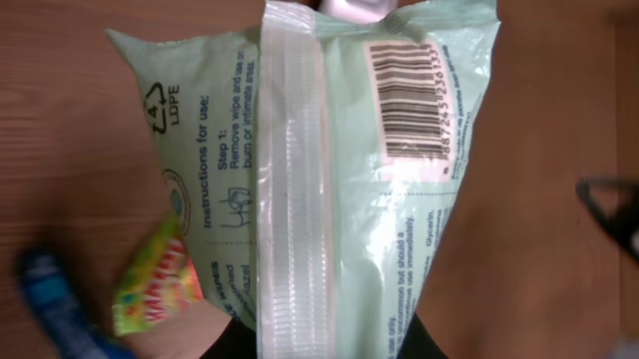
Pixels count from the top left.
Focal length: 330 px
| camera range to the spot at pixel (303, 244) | 6.3 centimeters. |
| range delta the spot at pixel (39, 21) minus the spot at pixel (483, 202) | -27.7 centimeters. |
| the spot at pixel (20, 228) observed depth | 30.4 centimeters. |
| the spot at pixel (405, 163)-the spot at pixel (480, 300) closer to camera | The spot at pixel (405, 163). |
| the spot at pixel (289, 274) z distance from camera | 6.2 centimeters. |
